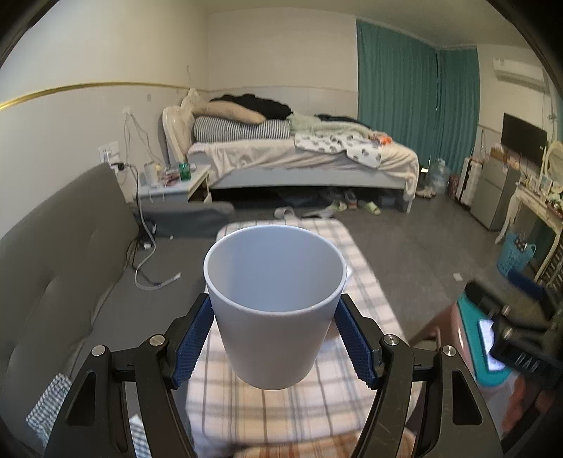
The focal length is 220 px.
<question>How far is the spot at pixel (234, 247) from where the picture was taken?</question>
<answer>From the lens, the spot at pixel (234, 247) is about 124 mm away.</answer>
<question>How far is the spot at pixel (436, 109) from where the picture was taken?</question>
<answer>From the lens, the spot at pixel (436, 109) is about 2343 mm away.</answer>
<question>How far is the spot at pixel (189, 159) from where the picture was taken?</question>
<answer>From the lens, the spot at pixel (189, 159) is about 1515 mm away.</answer>
